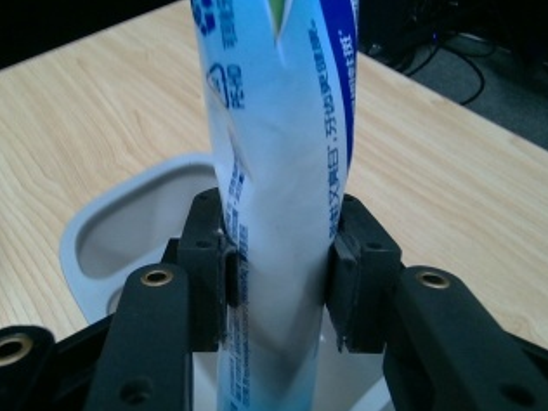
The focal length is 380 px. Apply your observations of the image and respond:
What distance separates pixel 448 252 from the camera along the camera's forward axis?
0.270 m

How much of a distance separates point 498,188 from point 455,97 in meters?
1.308

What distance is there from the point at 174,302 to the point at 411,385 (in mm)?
44

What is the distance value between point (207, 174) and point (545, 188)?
11.20 inches

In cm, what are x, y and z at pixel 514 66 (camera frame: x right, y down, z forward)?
(96.3, -56.0, 159.7)

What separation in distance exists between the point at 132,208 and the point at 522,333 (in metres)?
0.238

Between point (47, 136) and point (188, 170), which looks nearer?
point (188, 170)

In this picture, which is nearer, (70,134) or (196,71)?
(70,134)

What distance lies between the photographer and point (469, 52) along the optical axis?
164.5 centimetres

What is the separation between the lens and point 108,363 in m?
0.050

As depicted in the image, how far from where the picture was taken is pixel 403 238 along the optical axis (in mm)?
274

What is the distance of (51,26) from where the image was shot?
54.8 cm

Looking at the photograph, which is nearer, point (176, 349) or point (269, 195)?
point (176, 349)

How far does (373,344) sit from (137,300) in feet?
0.166

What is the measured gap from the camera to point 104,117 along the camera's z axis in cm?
33.2

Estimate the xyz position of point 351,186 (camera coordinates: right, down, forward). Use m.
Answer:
(0.059, -0.015, 0.300)

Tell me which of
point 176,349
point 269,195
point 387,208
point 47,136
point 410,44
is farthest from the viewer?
point 410,44

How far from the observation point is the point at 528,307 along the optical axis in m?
0.249

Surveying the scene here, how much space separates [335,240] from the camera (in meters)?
0.088

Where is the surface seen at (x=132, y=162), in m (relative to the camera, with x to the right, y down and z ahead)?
(-0.117, -0.036, 0.302)

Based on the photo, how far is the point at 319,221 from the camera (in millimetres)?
81

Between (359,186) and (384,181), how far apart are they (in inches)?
0.82

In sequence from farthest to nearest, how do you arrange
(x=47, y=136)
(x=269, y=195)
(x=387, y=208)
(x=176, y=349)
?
(x=47, y=136) > (x=387, y=208) > (x=269, y=195) > (x=176, y=349)
